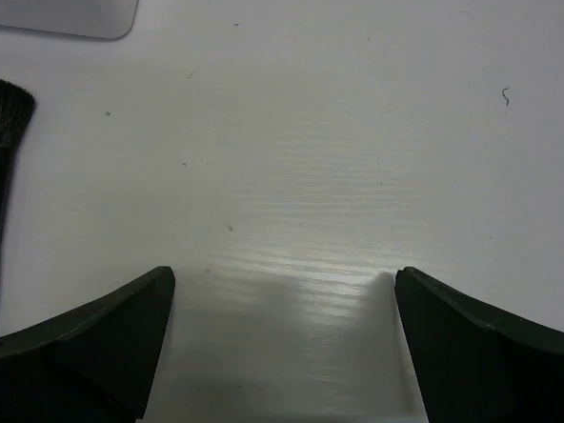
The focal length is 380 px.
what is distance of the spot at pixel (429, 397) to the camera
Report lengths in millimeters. Roughly 116 mm.
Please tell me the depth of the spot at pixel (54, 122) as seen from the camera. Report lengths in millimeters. The spot at pixel (54, 122) sits about 168 mm away.
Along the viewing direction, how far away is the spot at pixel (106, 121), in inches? Depth: 6.6 in.
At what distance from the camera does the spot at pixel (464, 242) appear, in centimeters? Looks like 16.0 cm.
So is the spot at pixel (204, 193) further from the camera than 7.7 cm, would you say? Yes.
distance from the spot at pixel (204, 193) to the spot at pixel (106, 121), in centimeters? Approximately 5.6 cm.
